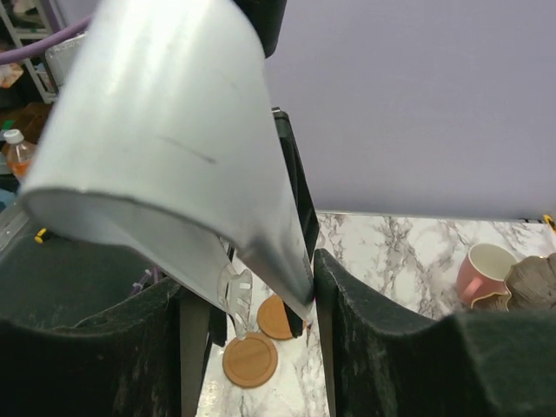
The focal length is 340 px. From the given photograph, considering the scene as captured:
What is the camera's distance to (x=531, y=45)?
577mm

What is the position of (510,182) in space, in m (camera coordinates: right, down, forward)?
(0.523, -0.066, 0.767)

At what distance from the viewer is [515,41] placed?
0.573 meters

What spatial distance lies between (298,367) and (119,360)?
0.539 meters

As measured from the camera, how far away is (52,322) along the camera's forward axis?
603 millimetres

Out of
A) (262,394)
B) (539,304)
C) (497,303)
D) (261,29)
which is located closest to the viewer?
(261,29)

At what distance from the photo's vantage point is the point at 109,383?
63mm

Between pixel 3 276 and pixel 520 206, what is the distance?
45.44 inches

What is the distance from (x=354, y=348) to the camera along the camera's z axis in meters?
0.082

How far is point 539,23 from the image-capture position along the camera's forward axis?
553mm

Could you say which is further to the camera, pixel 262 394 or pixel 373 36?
pixel 373 36

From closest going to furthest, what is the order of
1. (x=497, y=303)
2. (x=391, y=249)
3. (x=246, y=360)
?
(x=497, y=303) < (x=246, y=360) < (x=391, y=249)

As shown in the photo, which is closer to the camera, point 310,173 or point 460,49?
point 460,49

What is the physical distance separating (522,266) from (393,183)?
43.0cm

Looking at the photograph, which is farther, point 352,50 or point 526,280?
point 352,50

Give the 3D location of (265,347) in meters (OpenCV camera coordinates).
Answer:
(-0.026, 0.230, 0.575)

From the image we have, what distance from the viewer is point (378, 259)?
71.2 centimetres

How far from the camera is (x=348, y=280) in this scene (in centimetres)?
11.4

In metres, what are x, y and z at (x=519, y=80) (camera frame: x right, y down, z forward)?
(0.437, -0.239, 0.616)

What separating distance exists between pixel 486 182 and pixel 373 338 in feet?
2.765

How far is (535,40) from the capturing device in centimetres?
57.0

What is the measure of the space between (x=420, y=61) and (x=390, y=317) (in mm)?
646

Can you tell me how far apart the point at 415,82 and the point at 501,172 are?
0.308m
